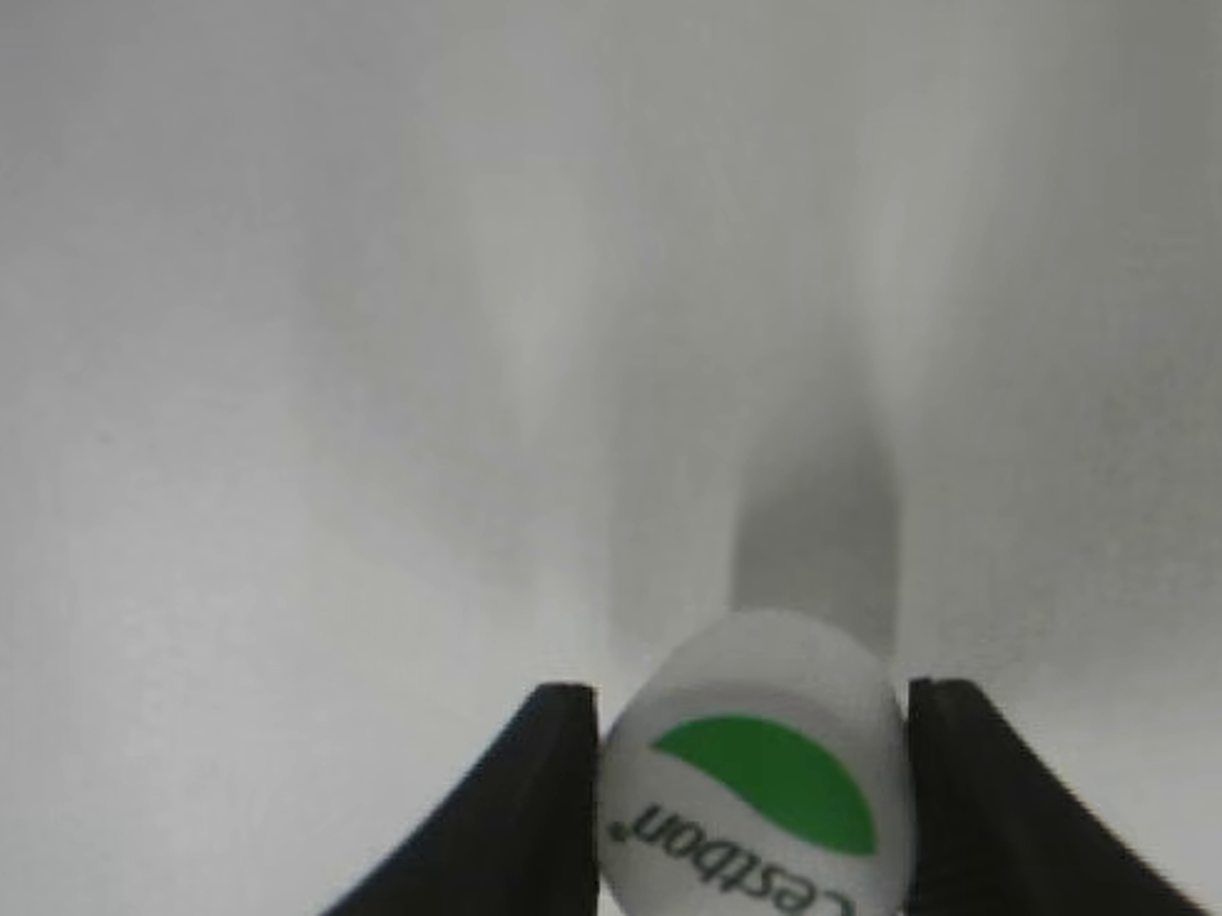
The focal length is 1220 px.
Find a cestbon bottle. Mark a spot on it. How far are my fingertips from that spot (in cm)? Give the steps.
Where the fingertips would meet: pixel (756, 772), depth ≈ 12.1 cm
Cestbon bottle: pixel (752, 797), depth ≈ 10.8 cm
Forward = object depth - fingertip depth = 10.8 - 12.1 = -1.3 cm
Right of the fingertips ≈ 0.0 cm
Down from the fingertips ≈ -0.1 cm
Distance = √(forward² + right² + down²) = √((-1.3)² + 0.0² + (-0.1)²) = 1.3 cm
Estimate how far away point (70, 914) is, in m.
0.166
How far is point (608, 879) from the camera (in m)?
0.114
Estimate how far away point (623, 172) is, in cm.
12.1
